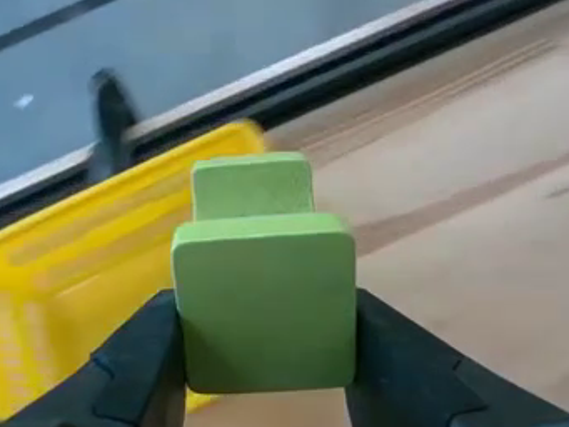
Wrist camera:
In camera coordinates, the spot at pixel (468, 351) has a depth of twenty-six centimetres.
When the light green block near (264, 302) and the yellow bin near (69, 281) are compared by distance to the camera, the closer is the light green block.
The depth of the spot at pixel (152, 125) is thirty-two centimetres.
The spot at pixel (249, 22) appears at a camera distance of one hundred sixty-three centimetres.
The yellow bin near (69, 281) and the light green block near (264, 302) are twenty-two centimetres apart.
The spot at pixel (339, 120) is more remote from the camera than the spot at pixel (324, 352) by twenty-three centimetres.
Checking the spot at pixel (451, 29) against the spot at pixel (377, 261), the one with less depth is the spot at pixel (377, 261).
